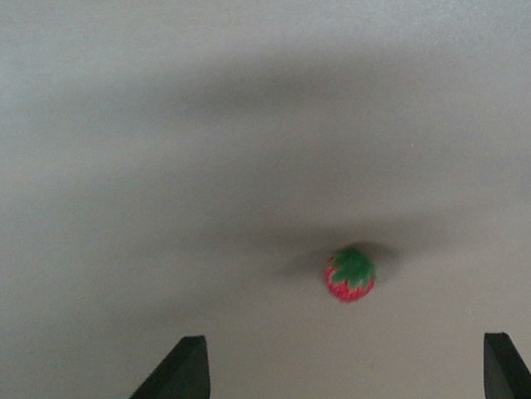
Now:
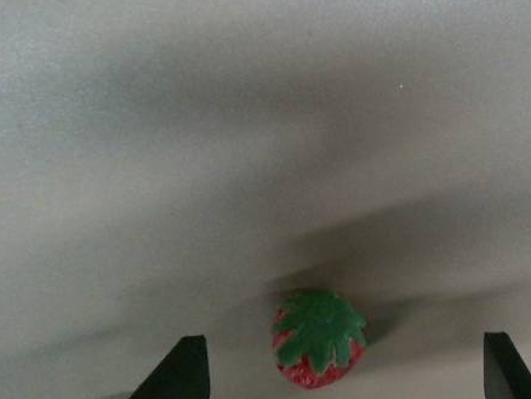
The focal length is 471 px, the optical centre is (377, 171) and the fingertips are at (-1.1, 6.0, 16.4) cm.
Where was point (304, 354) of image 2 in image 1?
[345, 280]
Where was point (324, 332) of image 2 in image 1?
[356, 270]
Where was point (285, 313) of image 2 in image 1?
[334, 259]
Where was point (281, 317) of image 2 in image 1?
[332, 261]
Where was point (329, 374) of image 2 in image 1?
[357, 293]
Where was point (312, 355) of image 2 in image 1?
[350, 281]
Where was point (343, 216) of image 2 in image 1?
[373, 208]
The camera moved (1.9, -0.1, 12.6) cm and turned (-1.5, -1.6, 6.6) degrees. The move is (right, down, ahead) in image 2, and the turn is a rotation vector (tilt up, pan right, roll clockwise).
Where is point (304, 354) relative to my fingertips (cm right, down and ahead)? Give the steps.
Same point in image 1: (345, 280)
Lens distortion: small
With the camera's turn undone = (345, 280) rotated by (1.5, 1.6, -6.6) degrees = (370, 269)
Parallax in y = 269 − 354 = -85 px
Pixels from centre = 269 − 171 = 98 px
Depth = (focal length × move down − pixels from centre × move ahead) ÷ parallax = (471 × (-0.1) − 98 × 12.6) ÷ (-85) = (-47.1 − 1234.8) ÷ (-85) = -1281.9 ÷ (-85) = 15.1 cm
Right of the camera = (x − centre x) × depth ÷ focal length = (304 − 377) × 15.1 ÷ 471 = -2.3 cm
Down from the camera = (y − centre y) × depth ÷ focal length = (354 − 171) × 15.1 ÷ 471 = 5.9 cm
From the fingertips = (right, down, depth) − fingertips = (-2.3, 5.9, 15.1) − (-1.1, 6.0, 16.4) = (-1.2, -0.1, -1.3) cm
Between the fingers? yes
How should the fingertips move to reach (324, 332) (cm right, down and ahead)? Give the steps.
Same point in image 1: (356, 270)
Lens distortion: small
With the camera's turn undone = (356, 270) rotated by (1.5, 1.6, -6.6) degrees = (380, 258)
Parallax in y = 258 − 332 = -74 px
Pixels from centre = 258 − 171 = 87 px
Depth = (focal length × move down − pixels from centre × move ahead) ÷ parallax = (471 × (-0.1) − 87 × 12.6) ÷ (-74) = (-47.1 − 1096.2) ÷ (-74) = -1143.3 ÷ (-74) = 15.4 cm
Right of the camera = (x − centre x) × depth ÷ focal length = (324 − 377) × 15.4 ÷ 471 = -1.7 cm
Down from the camera = (y − centre y) × depth ÷ focal length = (332 − 171) × 15.4 ÷ 471 = 5.3 cm
From the fingertips = (right, down, depth) − fingertips = (-1.7, 5.3, 15.4) − (-1.1, 6.0, 16.4) = (-0.6, -0.7, -1.0) cm
Between the fingers? yes
